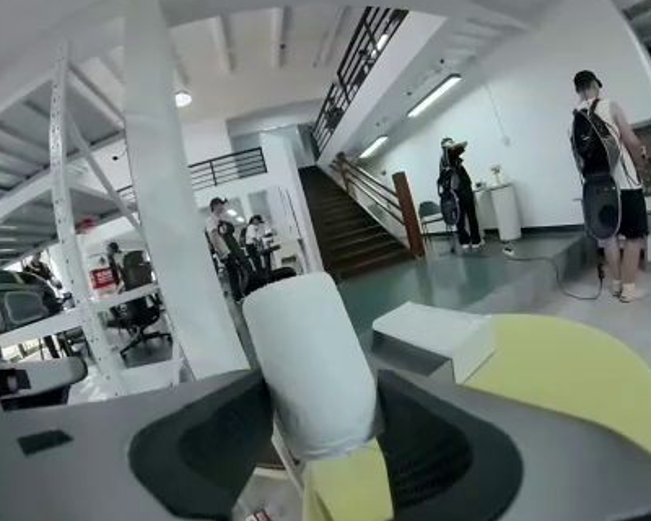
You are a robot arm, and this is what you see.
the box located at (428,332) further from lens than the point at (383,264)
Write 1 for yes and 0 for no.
0
